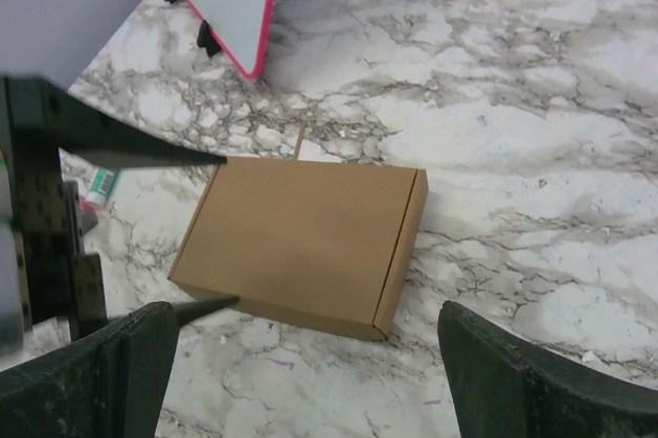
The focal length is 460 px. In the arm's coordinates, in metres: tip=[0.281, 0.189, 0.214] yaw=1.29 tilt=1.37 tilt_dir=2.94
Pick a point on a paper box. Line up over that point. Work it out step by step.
Paper box: at (298, 240)
Where the gripper would land: (415, 404)
Error right in the image ≈ -0.074 m
Error up in the image ≈ 0.124 m
Image right, in the arm's axes = (cos(yaw), sin(yaw)) = (cos(1.29), sin(1.29)) = (0.277, 0.961)
Image up, in the arm's axes = (-sin(yaw), cos(yaw)) = (-0.961, 0.277)
Move = error right × image right + error up × image up = -0.074 × (0.277, 0.961) + 0.124 × (-0.961, 0.277) = (-0.140, -0.037) m
Target = tip + move = (0.281, 0.189) + (-0.140, -0.037) = (0.141, 0.152) m
Distance to move = √((-0.140)² + (-0.037)²) = 0.145 m
Lined up to begin with (within 0.02 m)? 0.145 ≥ 0.02, so no
